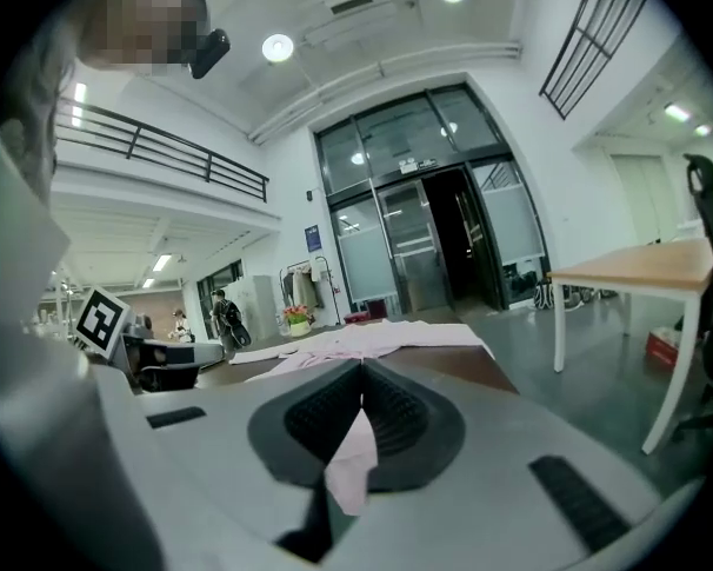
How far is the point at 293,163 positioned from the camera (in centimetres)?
313.3

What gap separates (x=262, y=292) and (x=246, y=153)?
3.057 m

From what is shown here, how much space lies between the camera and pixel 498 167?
2.168 metres

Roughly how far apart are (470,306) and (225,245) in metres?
5.754

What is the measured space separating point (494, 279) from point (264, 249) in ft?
14.447

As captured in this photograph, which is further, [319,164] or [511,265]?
[319,164]

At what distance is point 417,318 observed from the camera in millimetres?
848

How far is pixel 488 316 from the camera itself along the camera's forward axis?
7.811 ft

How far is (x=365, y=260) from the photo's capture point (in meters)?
3.161

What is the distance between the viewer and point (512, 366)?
3.801 feet

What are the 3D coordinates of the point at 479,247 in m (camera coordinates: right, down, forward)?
(2.112, -0.625, 2.638)

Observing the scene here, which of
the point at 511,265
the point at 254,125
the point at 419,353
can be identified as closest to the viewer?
the point at 419,353

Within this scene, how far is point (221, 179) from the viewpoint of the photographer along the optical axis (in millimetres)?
2379

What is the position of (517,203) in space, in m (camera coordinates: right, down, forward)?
(2.632, -1.313, 2.113)

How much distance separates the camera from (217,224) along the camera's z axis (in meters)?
2.291

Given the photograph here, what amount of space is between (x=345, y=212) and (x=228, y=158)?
8.465ft

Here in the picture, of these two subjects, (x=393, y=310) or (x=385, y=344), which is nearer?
(x=385, y=344)

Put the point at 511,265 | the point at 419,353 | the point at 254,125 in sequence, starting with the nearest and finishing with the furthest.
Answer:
the point at 419,353
the point at 511,265
the point at 254,125

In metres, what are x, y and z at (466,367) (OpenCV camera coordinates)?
(0.247, 0.190, 0.348)

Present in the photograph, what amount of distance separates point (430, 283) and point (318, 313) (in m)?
2.009

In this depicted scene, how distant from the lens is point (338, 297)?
3071 mm

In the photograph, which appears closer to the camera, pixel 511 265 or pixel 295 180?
pixel 511 265

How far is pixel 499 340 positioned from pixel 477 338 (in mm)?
1810
